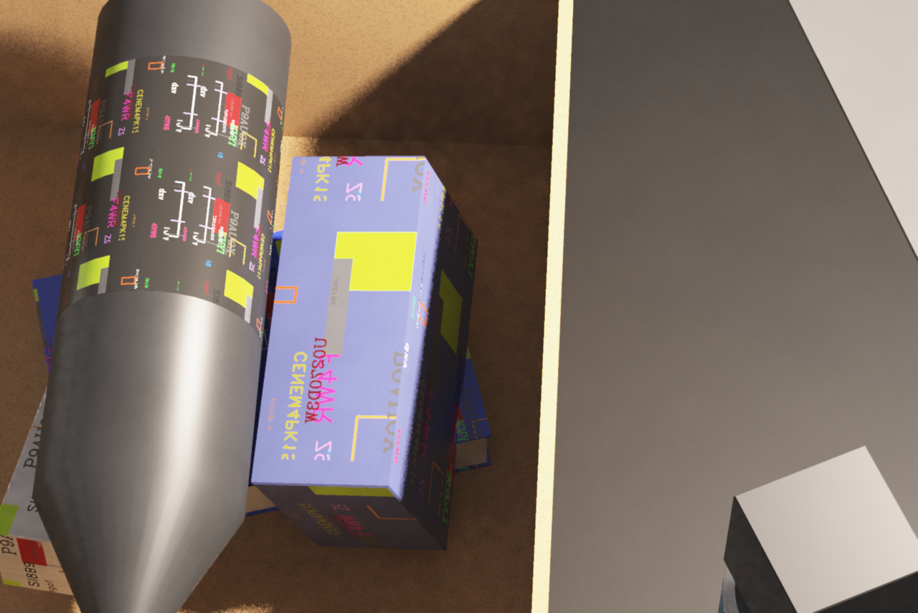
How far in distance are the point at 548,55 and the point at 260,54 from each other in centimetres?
15.6

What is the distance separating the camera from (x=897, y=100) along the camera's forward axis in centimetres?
236.2

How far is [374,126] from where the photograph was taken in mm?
1370

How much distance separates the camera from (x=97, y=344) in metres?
1.144

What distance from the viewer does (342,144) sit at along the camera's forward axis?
1.378 m

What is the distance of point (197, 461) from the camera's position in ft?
3.691

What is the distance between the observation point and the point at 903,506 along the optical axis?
4.184 ft

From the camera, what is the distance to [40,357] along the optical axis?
1.317 metres

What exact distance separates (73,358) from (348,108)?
262mm

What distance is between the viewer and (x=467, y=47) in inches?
51.59

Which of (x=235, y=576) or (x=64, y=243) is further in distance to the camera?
(x=64, y=243)

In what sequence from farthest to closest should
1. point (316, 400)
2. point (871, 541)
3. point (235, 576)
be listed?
point (235, 576)
point (316, 400)
point (871, 541)

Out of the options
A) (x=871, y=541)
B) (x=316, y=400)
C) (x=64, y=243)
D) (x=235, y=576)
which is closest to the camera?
(x=871, y=541)

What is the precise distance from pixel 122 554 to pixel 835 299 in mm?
395

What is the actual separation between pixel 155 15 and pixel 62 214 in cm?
17.5

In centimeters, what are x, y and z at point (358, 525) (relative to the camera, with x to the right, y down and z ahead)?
(-4.4, 9.6, 122.1)

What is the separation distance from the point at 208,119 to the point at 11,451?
0.203m

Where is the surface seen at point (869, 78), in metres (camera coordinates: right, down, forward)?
(0.349, -0.194, 2.374)

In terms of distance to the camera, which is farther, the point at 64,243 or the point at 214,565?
the point at 64,243

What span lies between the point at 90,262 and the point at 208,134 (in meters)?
0.076

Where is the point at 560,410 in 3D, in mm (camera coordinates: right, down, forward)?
(47, 49, 1303)

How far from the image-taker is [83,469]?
1.119 m
